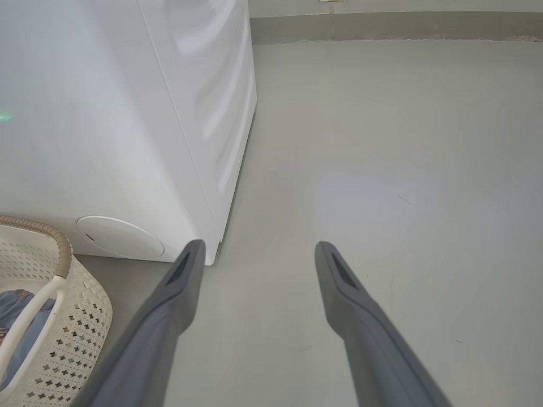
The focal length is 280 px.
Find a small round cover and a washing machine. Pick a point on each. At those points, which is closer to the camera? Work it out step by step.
Small round cover: pixel (120, 237), depth ≈ 33.3 cm
Washing machine: pixel (59, 112), depth ≈ 19.5 cm
Compare the depths: 19.5 < 33.3
Answer: washing machine
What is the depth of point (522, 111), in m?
0.51
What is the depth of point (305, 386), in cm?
28.1
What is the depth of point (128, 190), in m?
0.26
